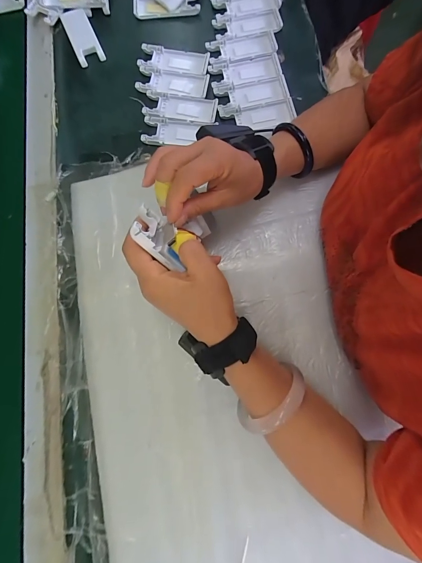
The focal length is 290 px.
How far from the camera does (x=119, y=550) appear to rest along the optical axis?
352mm

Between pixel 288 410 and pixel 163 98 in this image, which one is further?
pixel 163 98

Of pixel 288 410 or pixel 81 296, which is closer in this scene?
pixel 288 410

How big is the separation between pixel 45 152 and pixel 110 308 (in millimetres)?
240

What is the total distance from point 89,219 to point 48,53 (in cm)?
28.4

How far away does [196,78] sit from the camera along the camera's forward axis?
0.385m

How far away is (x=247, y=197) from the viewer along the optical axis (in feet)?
0.933

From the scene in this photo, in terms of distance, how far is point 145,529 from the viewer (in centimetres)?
34.7

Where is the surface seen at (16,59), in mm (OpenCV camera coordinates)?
(-308, -353, 412)

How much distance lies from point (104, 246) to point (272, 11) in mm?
436

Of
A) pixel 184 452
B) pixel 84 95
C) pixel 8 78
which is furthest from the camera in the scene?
pixel 8 78

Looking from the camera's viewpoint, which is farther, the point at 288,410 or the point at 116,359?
the point at 116,359

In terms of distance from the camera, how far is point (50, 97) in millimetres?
393

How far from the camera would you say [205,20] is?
1.306 feet

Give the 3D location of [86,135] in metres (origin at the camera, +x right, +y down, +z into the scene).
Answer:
(-0.177, -0.211, 0.390)

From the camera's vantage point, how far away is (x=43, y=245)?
15.01 inches

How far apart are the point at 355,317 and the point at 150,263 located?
0.206 metres

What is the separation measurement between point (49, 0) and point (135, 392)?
0.581m

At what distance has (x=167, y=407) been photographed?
1.182 feet

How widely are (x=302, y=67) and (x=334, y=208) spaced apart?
0.246 m

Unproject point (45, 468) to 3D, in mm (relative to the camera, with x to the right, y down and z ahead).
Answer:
(-178, 192, 373)

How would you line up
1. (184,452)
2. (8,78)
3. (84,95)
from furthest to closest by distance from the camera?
(8,78) > (84,95) > (184,452)

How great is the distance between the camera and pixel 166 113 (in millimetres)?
384
